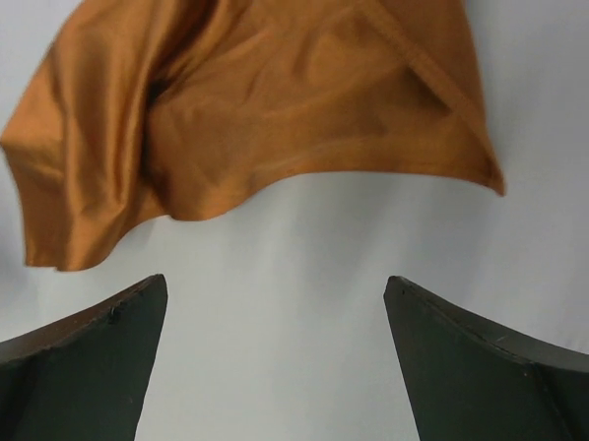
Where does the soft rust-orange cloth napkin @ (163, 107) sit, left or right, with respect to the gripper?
left

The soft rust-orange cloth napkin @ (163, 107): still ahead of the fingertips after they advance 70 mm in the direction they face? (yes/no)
Yes

